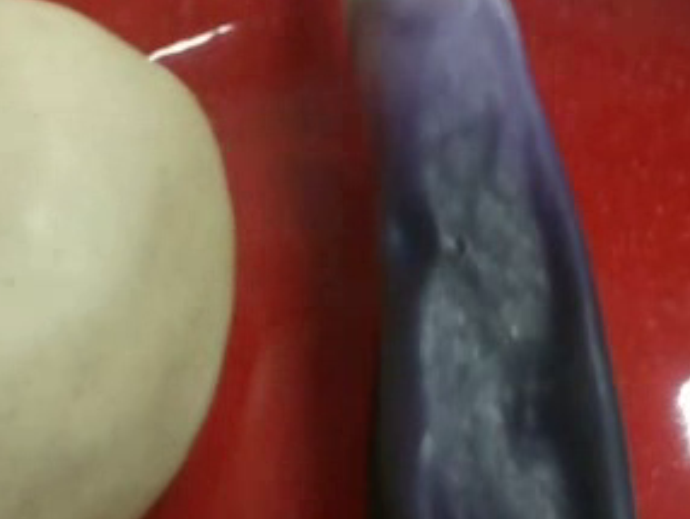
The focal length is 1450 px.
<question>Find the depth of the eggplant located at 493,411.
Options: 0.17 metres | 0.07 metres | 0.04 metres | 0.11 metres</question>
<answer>0.17 metres</answer>
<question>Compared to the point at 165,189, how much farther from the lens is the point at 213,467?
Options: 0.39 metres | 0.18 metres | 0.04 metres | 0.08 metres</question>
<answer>0.04 metres</answer>
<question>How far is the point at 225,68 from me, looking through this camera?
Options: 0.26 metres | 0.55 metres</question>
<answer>0.26 metres</answer>
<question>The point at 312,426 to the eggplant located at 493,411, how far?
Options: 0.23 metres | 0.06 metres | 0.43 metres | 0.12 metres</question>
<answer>0.06 metres</answer>
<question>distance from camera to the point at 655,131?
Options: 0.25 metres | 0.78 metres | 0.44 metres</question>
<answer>0.25 metres</answer>
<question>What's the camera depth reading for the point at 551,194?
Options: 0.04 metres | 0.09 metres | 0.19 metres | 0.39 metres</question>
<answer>0.19 metres</answer>
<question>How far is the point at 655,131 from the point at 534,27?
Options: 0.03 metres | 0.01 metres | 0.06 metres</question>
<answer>0.03 metres</answer>
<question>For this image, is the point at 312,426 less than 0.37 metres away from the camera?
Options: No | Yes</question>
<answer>Yes</answer>
